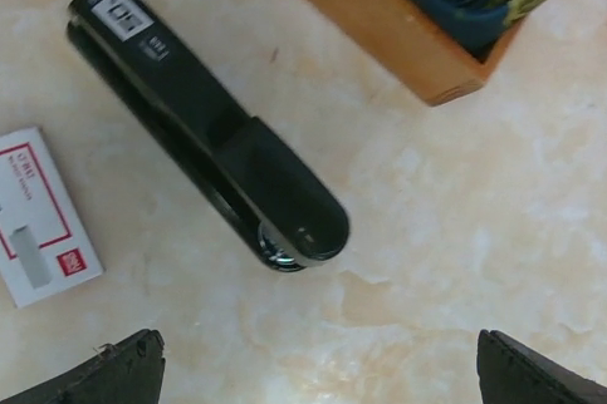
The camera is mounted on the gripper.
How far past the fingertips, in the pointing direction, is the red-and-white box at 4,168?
9.5 cm
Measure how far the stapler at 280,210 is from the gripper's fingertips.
8.0 cm
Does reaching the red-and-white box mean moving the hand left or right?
left
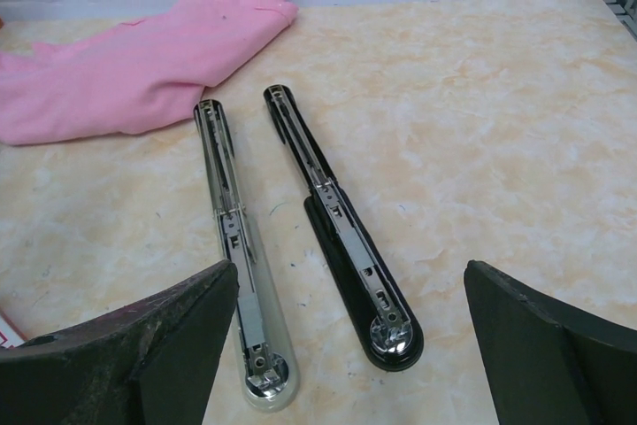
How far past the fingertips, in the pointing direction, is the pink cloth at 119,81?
25.7 cm
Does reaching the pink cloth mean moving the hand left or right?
left
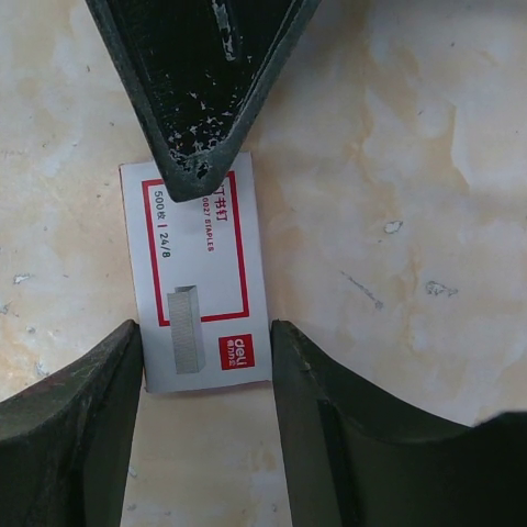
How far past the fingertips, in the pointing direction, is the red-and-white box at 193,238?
1.7 cm
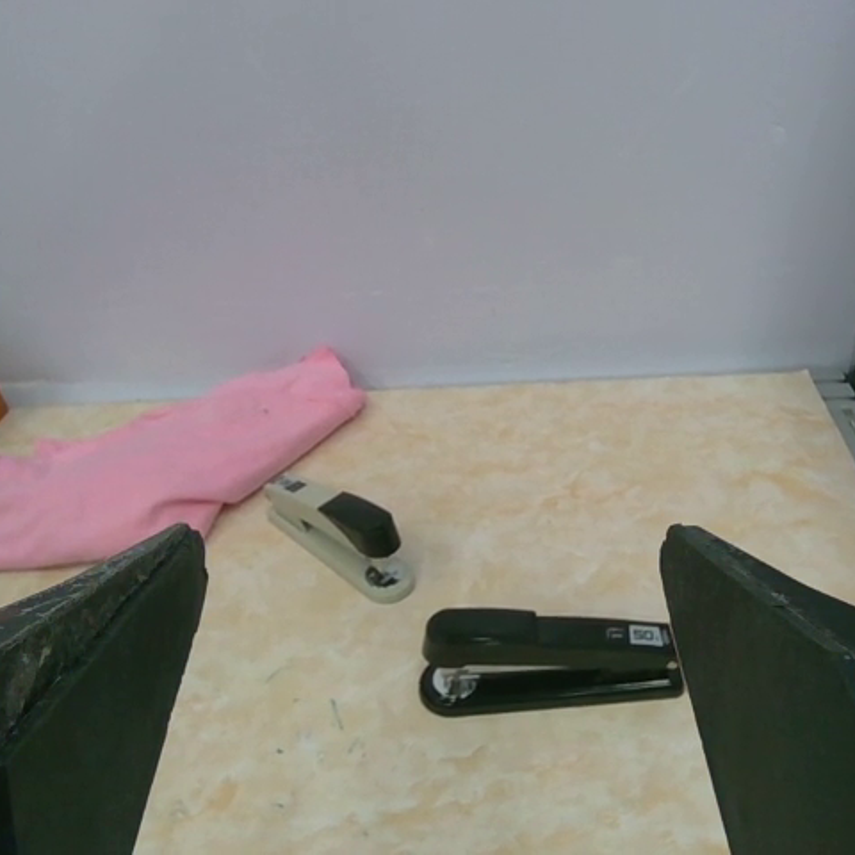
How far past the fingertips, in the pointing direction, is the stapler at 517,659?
10.5 cm
